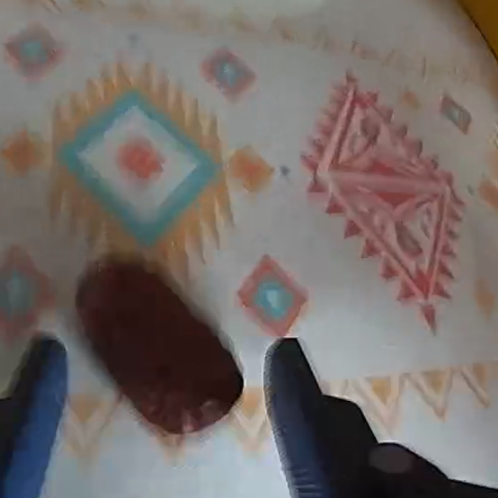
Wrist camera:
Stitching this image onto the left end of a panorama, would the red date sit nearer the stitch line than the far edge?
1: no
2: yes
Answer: 1
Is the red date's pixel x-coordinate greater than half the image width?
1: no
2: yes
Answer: 1
